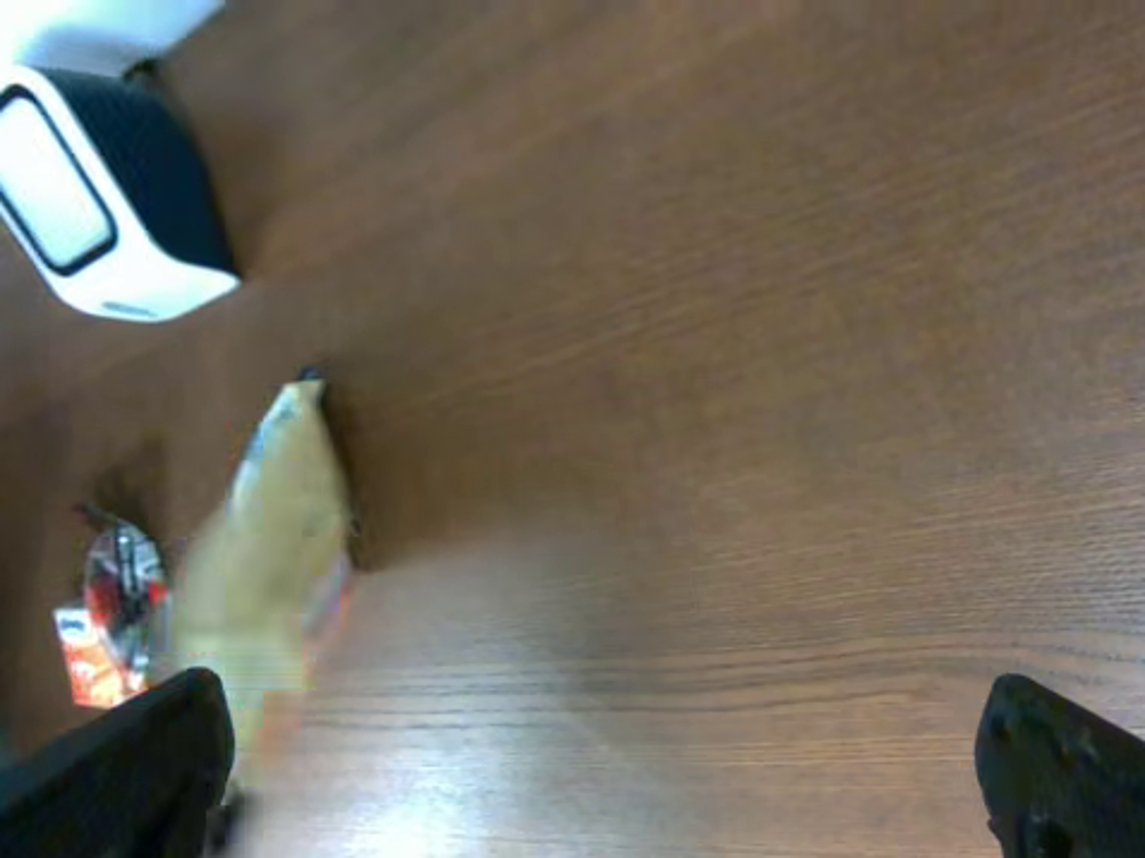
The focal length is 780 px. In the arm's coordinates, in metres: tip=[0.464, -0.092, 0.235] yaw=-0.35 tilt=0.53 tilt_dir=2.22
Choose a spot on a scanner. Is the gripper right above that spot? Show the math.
Scanner: pixel (94, 204)
Spot straight below the gripper: (871, 433)
Offset right in the picture ≈ -0.374 m
Offset up in the picture ≈ 0.101 m
Picture right, in the arm's axes = (cos(yaw), sin(yaw)) = (cos(-0.35), sin(-0.35)) = (0.939, -0.343)
Picture up, in the arm's axes = (-sin(yaw), cos(yaw)) = (0.343, 0.939)
Move = offset right × picture right + offset up × picture up = -0.374 × (0.939, -0.343) + 0.101 × (0.343, 0.939) = (-0.317, 0.223) m
New position = tip + move = (0.464, -0.092) + (-0.317, 0.223) = (0.147, 0.131) m
Length of the move = √((-0.317)² + 0.223²) = 0.388 m
Lined up (within 0.02 m)? 0.388 ≥ 0.02, so no
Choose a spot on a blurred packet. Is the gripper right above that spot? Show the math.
Blurred packet: pixel (264, 564)
Spot straight below the gripper: (871, 433)
Offset right in the picture ≈ -0.312 m
Offset up in the picture ≈ -0.093 m
Picture right, in the arm's axes = (cos(yaw), sin(yaw)) = (cos(-0.35), sin(-0.35)) = (0.939, -0.343)
Picture up, in the arm's axes = (-sin(yaw), cos(yaw)) = (0.343, 0.939)
Move = offset right × picture right + offset up × picture up = -0.312 × (0.939, -0.343) + (-0.093) × (0.343, 0.939) = (-0.325, 0.020) m
New position = tip + move = (0.464, -0.092) + (-0.325, 0.020) = (0.139, -0.072) m
Length of the move = √((-0.325)² + 0.020²) = 0.326 m
Lined up (within 0.02 m)? 0.326 ≥ 0.02, so no
